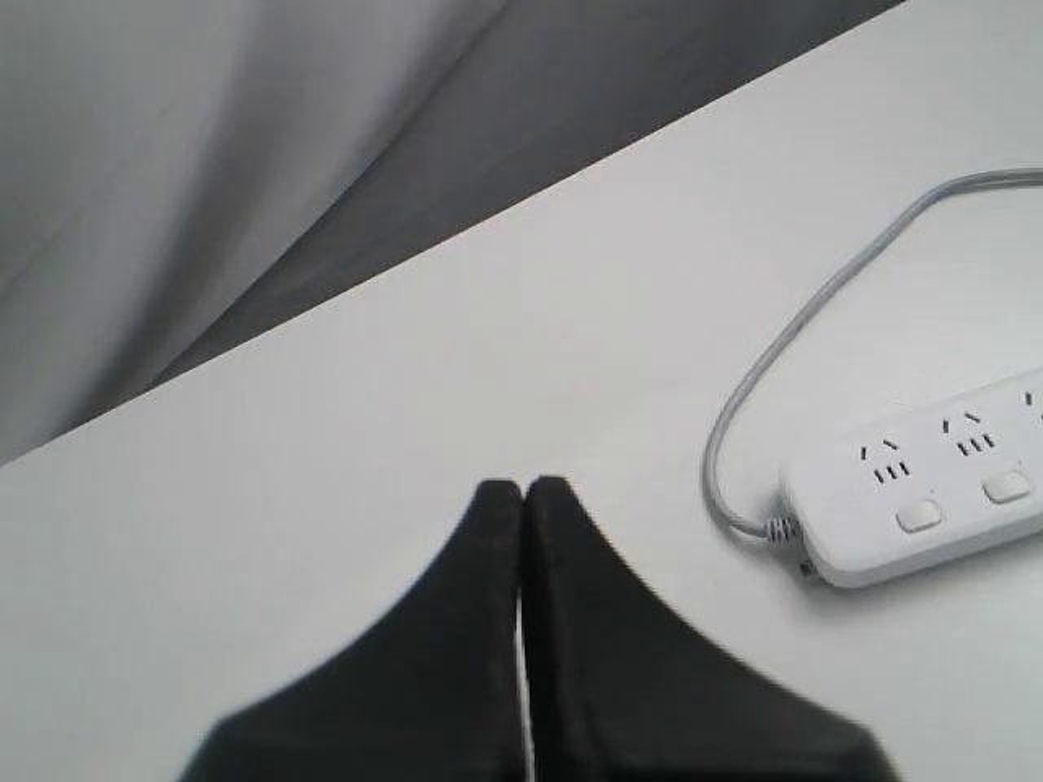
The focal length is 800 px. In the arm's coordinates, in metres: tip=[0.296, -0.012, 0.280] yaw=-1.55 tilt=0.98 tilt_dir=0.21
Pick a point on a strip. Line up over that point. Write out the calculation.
Strip: at (919, 505)
Where the gripper would land: below the picture
Offset right in the picture ≈ 0.123 m
Offset up in the picture ≈ 0.125 m
Picture right, in the arm's axes = (cos(yaw), sin(yaw)) = (cos(-1.55), sin(-1.55)) = (0.021, -1.000)
Picture up, in the arm's axes = (-sin(yaw), cos(yaw)) = (1.000, 0.021)
Move = offset right × picture right + offset up × picture up = 0.123 × (0.021, -1.000) + 0.125 × (1.000, 0.021) = (0.128, -0.120) m
New position = tip + move = (0.296, -0.012) + (0.128, -0.120) = (0.424, -0.132) m
Distance to move = √(0.128² + (-0.120)²) = 0.175 m
Already lined up (within 0.02 m)? 0.175 ≥ 0.02, so no
